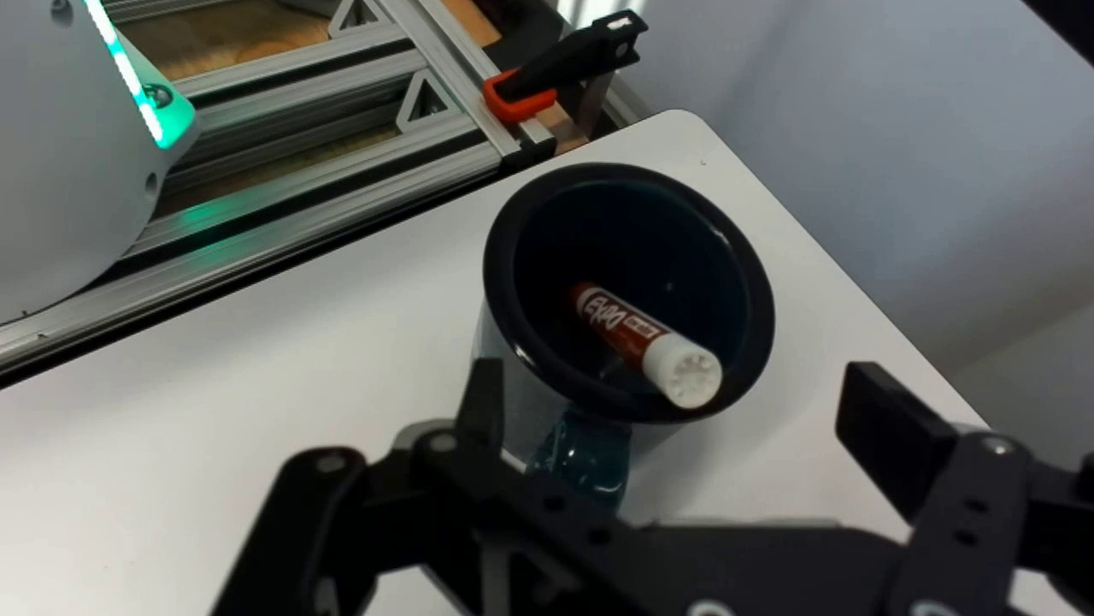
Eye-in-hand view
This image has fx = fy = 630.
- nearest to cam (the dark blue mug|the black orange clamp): The dark blue mug
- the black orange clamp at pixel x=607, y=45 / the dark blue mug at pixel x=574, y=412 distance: 25.3 centimetres
